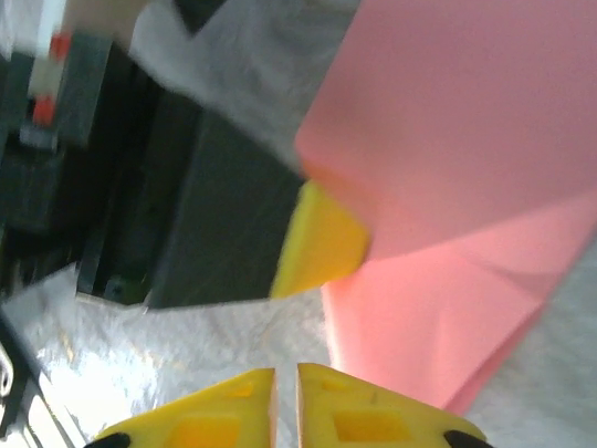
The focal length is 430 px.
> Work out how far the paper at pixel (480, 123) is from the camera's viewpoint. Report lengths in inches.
5 in
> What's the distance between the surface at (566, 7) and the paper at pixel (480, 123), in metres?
0.04 m
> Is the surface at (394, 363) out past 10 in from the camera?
nope
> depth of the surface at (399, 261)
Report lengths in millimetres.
143 mm
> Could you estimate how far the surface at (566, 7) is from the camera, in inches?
5 in
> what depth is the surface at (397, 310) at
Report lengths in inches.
6 in
